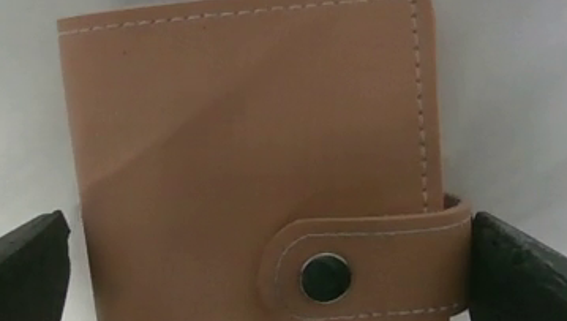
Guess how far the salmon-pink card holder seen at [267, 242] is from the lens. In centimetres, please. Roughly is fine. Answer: Roughly 13cm from the viewpoint.
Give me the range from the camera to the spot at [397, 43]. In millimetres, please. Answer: About 126mm from the camera.
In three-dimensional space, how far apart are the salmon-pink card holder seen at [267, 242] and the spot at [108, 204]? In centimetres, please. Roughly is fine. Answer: About 3cm.
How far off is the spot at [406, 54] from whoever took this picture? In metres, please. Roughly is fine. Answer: Roughly 0.13m.
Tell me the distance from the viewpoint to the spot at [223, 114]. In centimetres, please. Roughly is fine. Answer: I'd say 13cm.
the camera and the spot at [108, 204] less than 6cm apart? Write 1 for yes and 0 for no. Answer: 0
